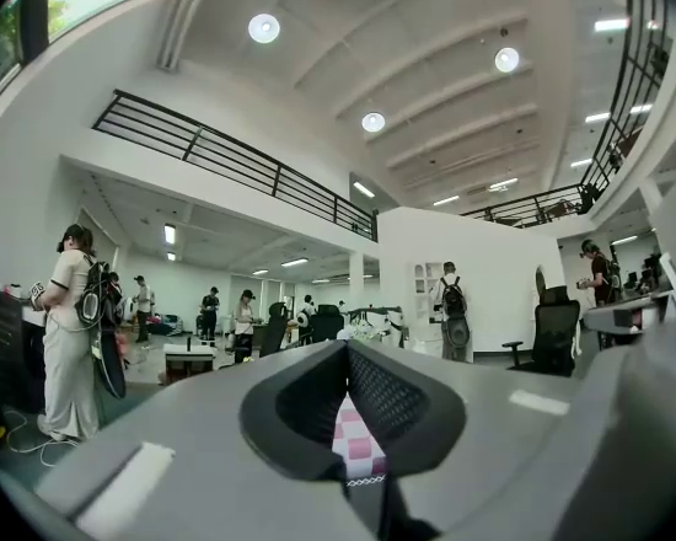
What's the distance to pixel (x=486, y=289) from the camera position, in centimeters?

291.3 cm

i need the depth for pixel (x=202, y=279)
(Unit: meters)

5.642 m

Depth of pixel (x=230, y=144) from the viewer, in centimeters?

240.5 cm

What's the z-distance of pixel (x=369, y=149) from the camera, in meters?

5.102 m

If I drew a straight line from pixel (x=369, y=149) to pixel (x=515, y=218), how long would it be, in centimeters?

484.6 cm

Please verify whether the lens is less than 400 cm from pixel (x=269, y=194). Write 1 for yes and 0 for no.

1

